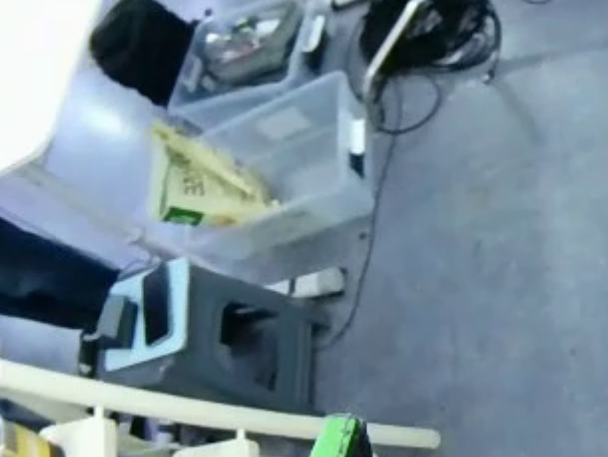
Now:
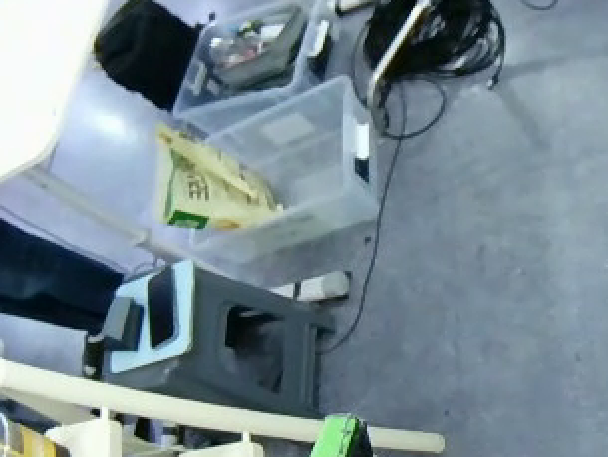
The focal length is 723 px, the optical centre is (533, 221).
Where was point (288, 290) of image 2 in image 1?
[283, 286]
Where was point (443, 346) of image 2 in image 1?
[439, 342]
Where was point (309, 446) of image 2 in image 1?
[307, 443]
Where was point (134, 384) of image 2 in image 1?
[129, 382]
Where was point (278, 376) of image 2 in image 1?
[273, 373]
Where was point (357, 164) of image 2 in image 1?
[353, 160]
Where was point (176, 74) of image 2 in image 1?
[171, 70]
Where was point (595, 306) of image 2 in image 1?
[591, 302]
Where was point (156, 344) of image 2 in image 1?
[151, 341]
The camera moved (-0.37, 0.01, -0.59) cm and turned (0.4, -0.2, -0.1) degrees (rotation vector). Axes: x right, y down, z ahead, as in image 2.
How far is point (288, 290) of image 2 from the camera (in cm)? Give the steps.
Same point in image 1: (283, 286)
Lens distortion: too large to triangulate
Estimated depth: about 175.9 cm
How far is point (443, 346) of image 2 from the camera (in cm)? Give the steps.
Same point in image 1: (439, 342)
Lens distortion: small
With the camera's turn undone = (439, 342) rotated by (-0.4, 0.2, 0.1) degrees = (441, 347)
Shift in x = 441 - 443 = -2 px, too small to triangulate
Estimated depth: about 157.7 cm
